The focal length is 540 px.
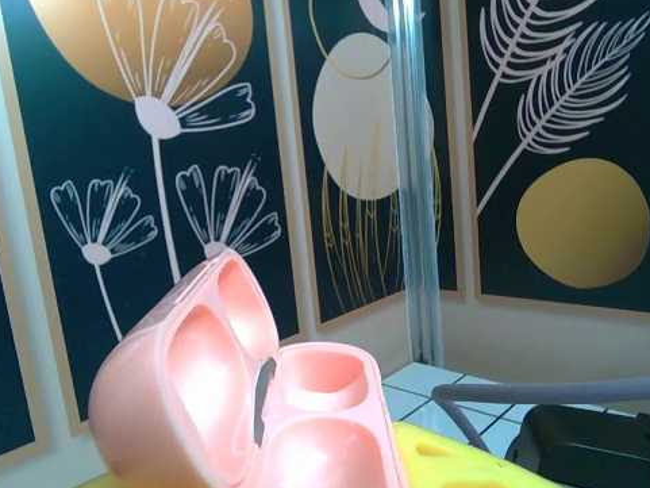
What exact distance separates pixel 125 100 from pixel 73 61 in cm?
6.0

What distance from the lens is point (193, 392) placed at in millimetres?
66

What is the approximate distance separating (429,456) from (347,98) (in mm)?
761

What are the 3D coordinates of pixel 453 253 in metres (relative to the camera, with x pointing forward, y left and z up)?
(0.890, -0.212, -0.016)

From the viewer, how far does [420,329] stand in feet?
3.055

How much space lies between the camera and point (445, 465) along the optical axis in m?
0.073

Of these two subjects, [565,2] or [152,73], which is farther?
[565,2]

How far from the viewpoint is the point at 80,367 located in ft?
1.724

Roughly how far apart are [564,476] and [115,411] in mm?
208

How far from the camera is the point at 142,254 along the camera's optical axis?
0.570 m

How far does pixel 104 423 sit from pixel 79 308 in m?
0.519

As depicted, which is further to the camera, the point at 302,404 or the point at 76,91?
the point at 76,91

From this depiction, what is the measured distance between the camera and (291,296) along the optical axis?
2.392 ft

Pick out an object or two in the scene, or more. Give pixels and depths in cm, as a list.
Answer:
- open pink case (323, 469): 7.2 cm

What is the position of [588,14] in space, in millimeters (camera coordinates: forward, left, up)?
(688, -336, 292)

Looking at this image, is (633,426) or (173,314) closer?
(173,314)

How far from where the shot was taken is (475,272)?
86.8cm

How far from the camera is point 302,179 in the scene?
736 mm
